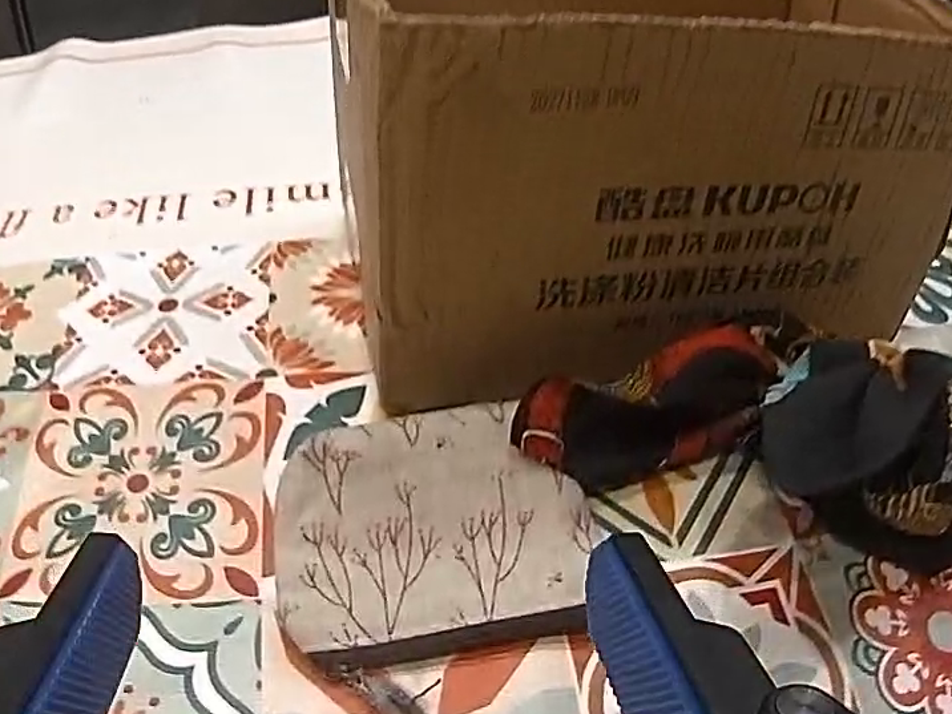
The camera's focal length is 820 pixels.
### Which direction, right or left, gets the cardboard box at (653, 178) over to the grey pouch at (440, 551)?
A: right
B: left
B

### Picture-wise, is the grey pouch at (440, 551) up or down from the cardboard box at (653, 178)?
A: down
B: up
A

### Given a 20 cm finger opening, is the grey pouch at (440, 551) narrow enough?
A: Yes
B: No
A

